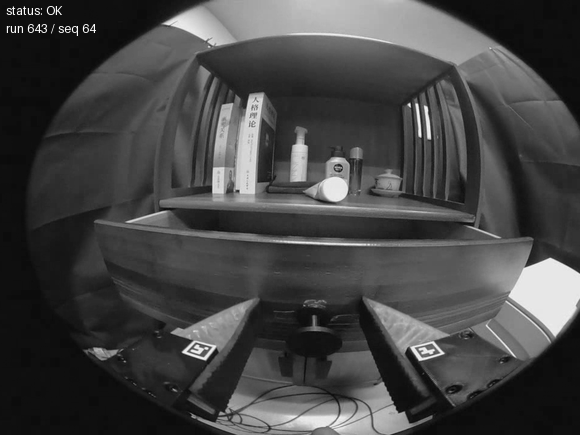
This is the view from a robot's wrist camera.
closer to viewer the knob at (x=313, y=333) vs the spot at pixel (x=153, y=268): The knob at (x=313, y=333).
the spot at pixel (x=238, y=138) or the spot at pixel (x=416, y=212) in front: The spot at pixel (x=416, y=212).
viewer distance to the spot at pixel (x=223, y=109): 37.7 cm.
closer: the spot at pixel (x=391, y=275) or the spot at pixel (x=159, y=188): The spot at pixel (x=391, y=275).
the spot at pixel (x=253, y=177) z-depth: 40.4 cm.
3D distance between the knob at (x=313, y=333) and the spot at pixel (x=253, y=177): 36.2 cm.
